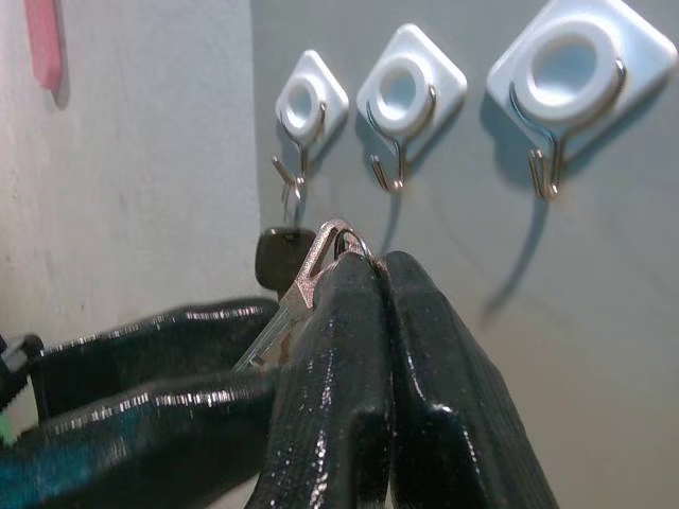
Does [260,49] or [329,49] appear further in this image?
[260,49]

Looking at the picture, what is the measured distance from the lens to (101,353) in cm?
12.6

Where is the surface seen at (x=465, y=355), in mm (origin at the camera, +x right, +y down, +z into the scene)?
(19, 16, 64)

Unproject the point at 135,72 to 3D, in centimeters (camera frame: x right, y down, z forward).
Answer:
(-18.6, -16.2, 38.7)

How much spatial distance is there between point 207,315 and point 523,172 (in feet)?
0.39

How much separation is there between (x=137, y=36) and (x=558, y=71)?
37.2 centimetres

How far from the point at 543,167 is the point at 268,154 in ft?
0.53

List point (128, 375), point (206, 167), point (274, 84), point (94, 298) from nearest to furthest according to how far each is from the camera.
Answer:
point (128, 375) < point (274, 84) < point (206, 167) < point (94, 298)

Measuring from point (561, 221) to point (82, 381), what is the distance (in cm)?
15.7

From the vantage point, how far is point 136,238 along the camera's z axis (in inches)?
17.22

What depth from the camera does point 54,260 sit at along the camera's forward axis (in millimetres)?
736

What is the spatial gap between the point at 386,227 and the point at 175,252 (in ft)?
0.80

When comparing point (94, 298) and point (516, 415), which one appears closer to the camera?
point (516, 415)

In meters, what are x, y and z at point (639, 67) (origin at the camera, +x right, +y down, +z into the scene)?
(0.085, -0.052, 0.119)

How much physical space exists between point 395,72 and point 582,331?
0.12 m

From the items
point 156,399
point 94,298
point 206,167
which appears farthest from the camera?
point 94,298

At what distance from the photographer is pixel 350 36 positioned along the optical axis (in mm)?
194

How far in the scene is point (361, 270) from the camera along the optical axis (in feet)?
0.28

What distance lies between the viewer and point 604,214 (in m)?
0.13

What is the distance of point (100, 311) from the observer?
56.6 centimetres

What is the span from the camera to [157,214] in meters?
0.39

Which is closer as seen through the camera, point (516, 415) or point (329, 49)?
point (516, 415)

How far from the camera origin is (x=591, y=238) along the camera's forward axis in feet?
0.44
